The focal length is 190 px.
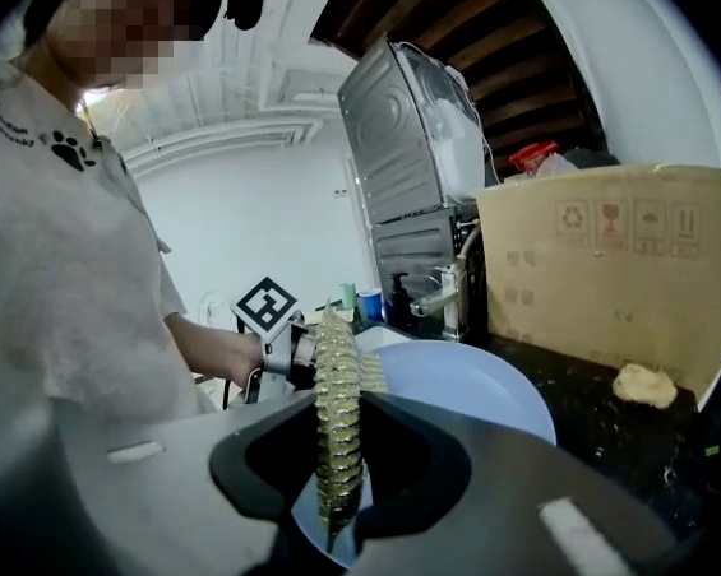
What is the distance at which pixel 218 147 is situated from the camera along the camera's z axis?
1.50m

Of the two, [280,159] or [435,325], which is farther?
[280,159]

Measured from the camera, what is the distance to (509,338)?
0.35 meters

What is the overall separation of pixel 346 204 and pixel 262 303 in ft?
8.67

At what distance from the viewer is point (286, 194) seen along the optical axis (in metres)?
2.13

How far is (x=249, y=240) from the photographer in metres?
1.97

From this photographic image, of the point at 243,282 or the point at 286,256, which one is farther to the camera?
the point at 286,256

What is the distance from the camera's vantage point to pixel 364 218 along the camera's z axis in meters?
2.69

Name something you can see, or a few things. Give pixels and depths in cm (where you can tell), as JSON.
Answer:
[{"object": "plate", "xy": [471, 390]}, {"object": "scrubber", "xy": [337, 422], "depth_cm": 7.9}, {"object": "cardboard box", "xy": [623, 270]}]

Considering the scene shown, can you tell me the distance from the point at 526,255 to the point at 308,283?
231.6 centimetres

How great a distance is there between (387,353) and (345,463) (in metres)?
0.20

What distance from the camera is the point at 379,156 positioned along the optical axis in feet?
2.62

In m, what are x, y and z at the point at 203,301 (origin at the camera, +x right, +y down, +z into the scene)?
(-1.705, 0.134, 1.729)

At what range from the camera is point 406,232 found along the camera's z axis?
84.7cm

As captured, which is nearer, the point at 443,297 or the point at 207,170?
the point at 443,297

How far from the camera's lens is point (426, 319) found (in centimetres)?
52.5

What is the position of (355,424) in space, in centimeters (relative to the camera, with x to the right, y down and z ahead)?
(-0.2, 6.6, 8.1)

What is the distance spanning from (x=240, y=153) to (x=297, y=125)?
741mm
